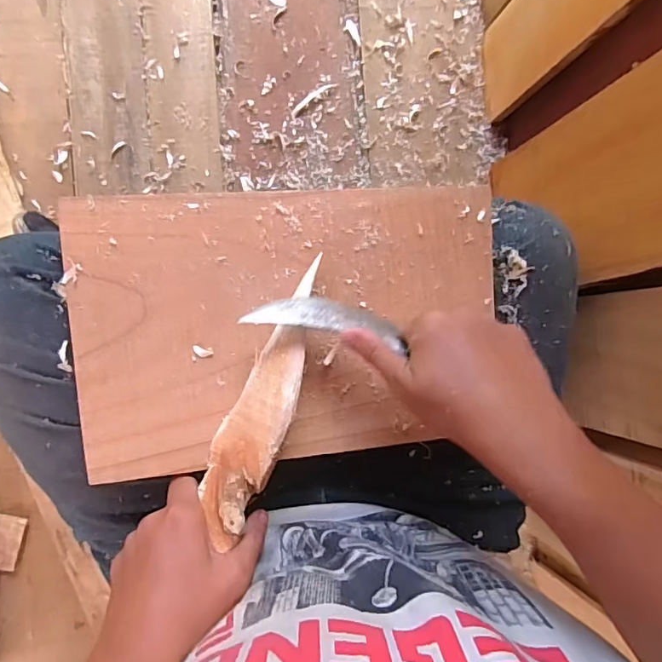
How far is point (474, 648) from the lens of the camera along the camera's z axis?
0.869 ft

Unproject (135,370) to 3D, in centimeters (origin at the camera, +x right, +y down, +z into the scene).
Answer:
(-14.3, 2.9, 36.9)

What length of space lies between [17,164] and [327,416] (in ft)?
1.59

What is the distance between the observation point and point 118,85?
23.99 inches

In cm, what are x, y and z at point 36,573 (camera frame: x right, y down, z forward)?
(-34.9, 28.7, 58.7)

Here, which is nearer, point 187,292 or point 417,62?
point 187,292

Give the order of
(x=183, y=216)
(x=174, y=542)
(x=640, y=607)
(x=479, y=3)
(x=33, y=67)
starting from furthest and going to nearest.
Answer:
(x=479, y=3), (x=33, y=67), (x=183, y=216), (x=174, y=542), (x=640, y=607)

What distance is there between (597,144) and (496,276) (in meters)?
0.15

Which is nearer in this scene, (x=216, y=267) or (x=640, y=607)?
(x=640, y=607)

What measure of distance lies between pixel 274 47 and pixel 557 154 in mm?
362

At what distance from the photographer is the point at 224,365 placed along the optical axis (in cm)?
38.4

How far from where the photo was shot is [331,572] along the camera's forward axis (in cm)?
34.4

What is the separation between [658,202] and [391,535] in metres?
0.33

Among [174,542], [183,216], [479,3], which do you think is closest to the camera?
[174,542]

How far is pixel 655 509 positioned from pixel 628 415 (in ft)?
0.71

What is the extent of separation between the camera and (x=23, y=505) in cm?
58.3

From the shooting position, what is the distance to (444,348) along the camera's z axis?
0.33m

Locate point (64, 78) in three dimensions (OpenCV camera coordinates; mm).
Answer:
(-322, -304, 600)

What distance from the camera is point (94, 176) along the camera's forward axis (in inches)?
23.72

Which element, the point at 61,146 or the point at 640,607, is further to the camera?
the point at 61,146

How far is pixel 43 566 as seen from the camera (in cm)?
58.7

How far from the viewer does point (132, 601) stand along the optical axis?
31.5 centimetres

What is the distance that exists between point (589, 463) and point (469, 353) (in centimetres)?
8.9
